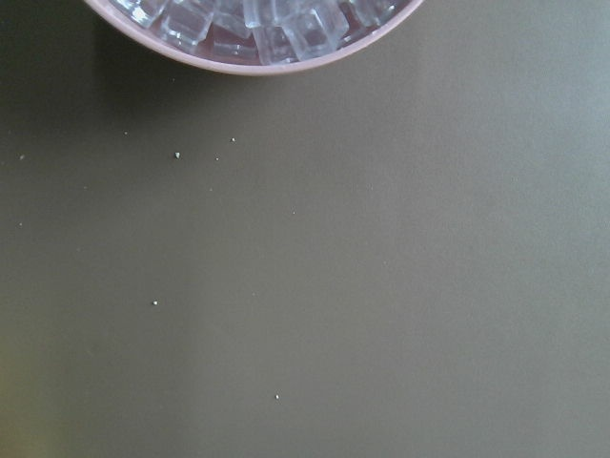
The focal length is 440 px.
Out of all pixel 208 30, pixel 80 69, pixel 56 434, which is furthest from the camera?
pixel 56 434

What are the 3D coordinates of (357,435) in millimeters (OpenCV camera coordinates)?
(37, 148, 314)

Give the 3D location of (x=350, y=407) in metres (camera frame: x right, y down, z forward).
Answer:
(0.031, 0.127, 0.312)

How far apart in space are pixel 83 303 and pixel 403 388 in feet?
0.746

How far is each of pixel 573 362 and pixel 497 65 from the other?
8.48 inches

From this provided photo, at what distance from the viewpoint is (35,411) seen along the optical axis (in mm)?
301

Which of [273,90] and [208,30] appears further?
[273,90]

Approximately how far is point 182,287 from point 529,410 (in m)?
0.263

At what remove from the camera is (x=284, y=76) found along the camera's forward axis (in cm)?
28.3

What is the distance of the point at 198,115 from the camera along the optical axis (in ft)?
0.931

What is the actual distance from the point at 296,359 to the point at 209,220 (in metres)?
0.113

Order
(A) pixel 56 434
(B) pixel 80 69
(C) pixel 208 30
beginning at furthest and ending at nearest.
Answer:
(A) pixel 56 434 → (B) pixel 80 69 → (C) pixel 208 30

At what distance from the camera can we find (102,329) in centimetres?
29.7

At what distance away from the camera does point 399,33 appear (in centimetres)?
28.4

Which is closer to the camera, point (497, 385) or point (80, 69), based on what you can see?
point (80, 69)

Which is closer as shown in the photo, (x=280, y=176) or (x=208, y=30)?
(x=208, y=30)

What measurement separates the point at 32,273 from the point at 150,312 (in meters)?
0.080

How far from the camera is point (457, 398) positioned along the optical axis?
31.5cm

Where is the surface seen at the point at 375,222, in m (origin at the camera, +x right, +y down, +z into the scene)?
(0.046, -0.003, 0.297)

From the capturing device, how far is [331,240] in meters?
0.297

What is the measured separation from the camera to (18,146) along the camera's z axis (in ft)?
0.920

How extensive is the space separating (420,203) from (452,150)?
41mm

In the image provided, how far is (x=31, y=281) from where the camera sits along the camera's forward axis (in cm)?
29.1
